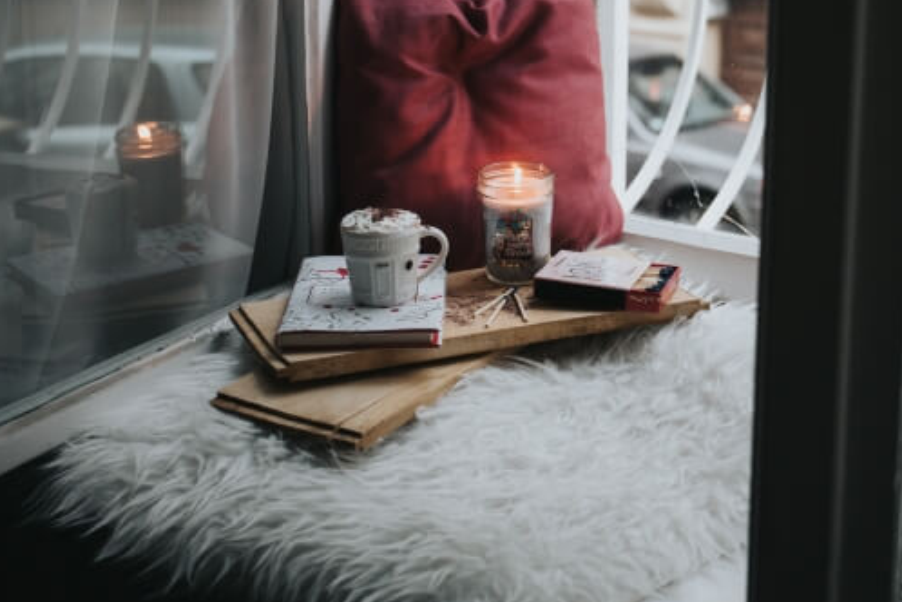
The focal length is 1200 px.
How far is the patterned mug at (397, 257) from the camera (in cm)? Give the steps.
Edge pixels: (342, 252), (449, 252)
Real size ≈ 11.6 cm
Apparent size = 449 − 342 = 107 px
Depth = focal length × real size ÷ apparent size = 1200 × 11.6 ÷ 107 = 130.1 cm
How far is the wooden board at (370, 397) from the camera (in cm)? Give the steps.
Edge pixels: (211, 399), (456, 384)
Real size ≈ 24.7 cm
Apparent size = √((456 − 211)² + (399 − 384)²) = 245 px
Depth = focal length × real size ÷ apparent size = 1200 × 24.7 ÷ 245 = 121.0 cm
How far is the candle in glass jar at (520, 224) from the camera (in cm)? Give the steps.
Edge pixels: (514, 161), (522, 286)
Real size ≈ 15.3 cm
Apparent size = √((522 − 514)² + (286 − 161)²) = 125 px
Depth = focal length × real size ÷ apparent size = 1200 × 15.3 ÷ 125 = 146.9 cm
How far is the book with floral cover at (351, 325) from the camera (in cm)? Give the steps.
Edge pixels: (285, 308), (445, 305)
Real size ≈ 16.8 cm
Apparent size = √((445 − 285)² + (308 − 305)²) = 160 px
Depth = focal length × real size ÷ apparent size = 1200 × 16.8 ÷ 160 = 126.0 cm
